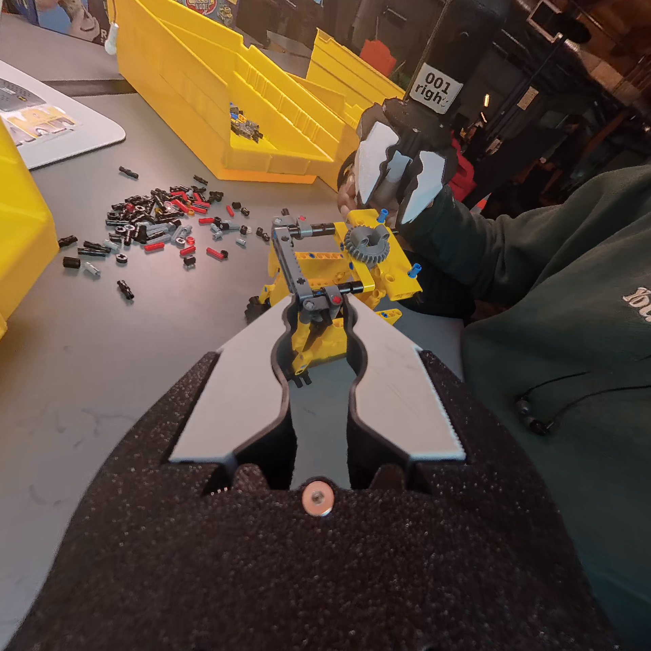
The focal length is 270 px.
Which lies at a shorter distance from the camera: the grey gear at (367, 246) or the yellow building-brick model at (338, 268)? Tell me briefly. The grey gear, it seems.
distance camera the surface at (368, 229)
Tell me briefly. It's roughly 6.8 inches from the lens.
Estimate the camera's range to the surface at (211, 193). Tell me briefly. Maybe 12.6 inches.
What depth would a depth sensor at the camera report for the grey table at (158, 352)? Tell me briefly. Approximately 7.3 inches.
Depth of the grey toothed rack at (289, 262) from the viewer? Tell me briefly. Depth: 6.2 inches.
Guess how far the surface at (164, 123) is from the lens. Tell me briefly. Maybe 14.9 inches.
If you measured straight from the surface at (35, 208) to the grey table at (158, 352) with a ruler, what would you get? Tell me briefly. 3.9 inches or so.
